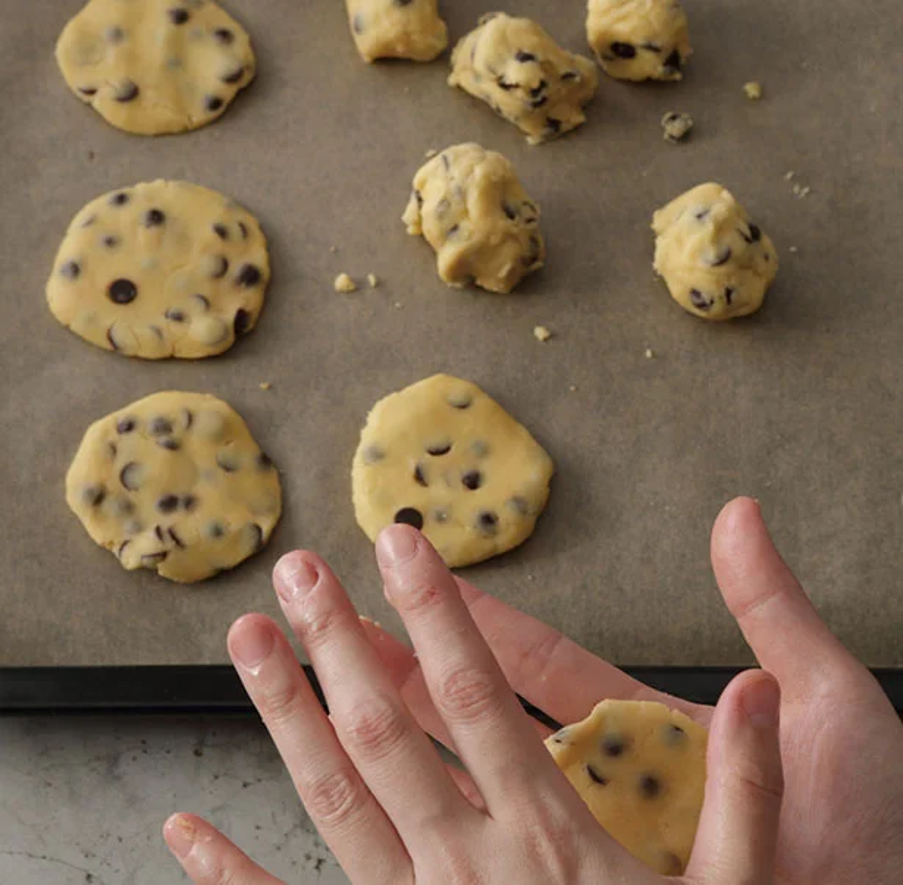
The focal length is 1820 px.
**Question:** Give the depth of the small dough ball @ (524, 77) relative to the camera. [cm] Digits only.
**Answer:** 54.0

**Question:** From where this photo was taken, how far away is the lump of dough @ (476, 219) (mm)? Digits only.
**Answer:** 521

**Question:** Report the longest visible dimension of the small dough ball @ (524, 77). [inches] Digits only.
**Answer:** 1.7

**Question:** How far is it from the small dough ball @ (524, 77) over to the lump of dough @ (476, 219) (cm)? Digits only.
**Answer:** 5.1

